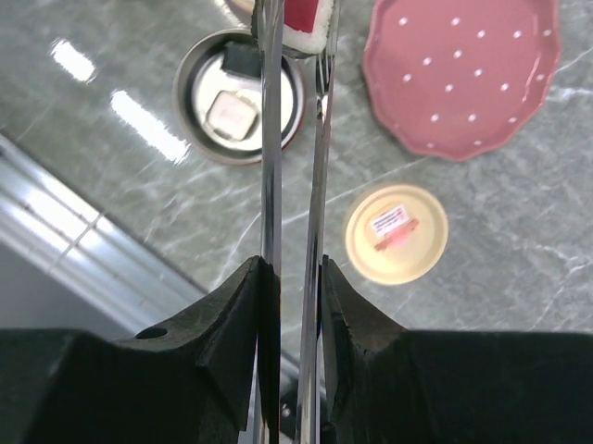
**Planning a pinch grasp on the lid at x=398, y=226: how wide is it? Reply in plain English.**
In reality, the lid at x=398, y=226 is 11.5 cm wide.

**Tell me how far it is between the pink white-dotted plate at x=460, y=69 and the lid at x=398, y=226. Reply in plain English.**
From the pink white-dotted plate at x=460, y=69 to the lid at x=398, y=226 it is 17.0 cm.

